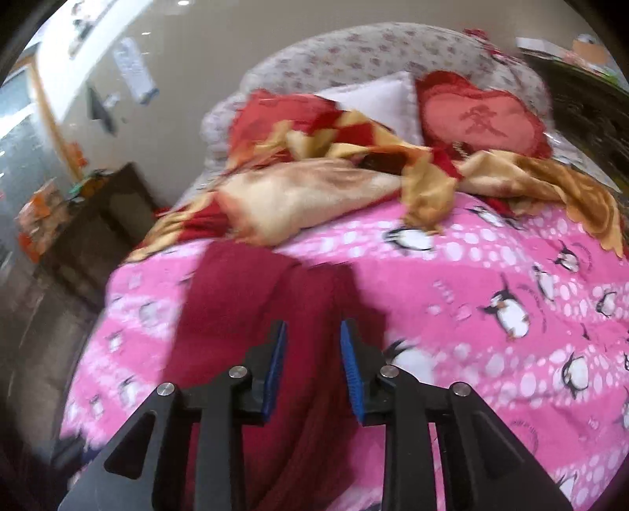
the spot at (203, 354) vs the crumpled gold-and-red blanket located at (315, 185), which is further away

The crumpled gold-and-red blanket located at (315, 185)

